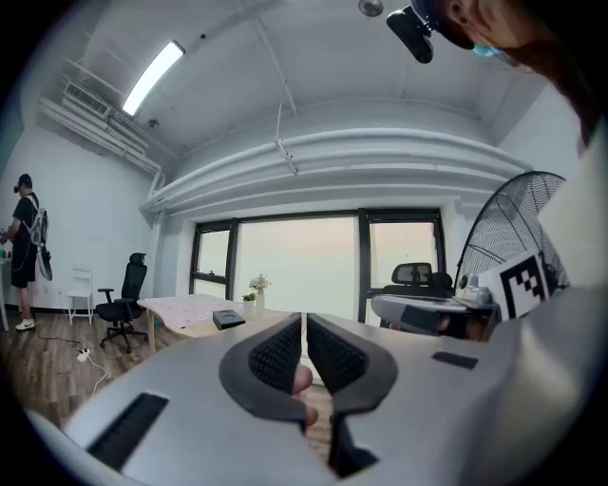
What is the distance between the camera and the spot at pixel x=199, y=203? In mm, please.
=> 1902mm from the camera.
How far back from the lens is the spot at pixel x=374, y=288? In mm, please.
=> 1352mm or so.
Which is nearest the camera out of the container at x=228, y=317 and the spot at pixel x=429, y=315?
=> The spot at pixel x=429, y=315 is in front.
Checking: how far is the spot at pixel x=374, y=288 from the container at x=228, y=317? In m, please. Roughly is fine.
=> Close to 1.33m.
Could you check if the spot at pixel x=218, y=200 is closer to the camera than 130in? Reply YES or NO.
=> YES
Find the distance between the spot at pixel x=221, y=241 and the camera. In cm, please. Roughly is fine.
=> 207cm from the camera.
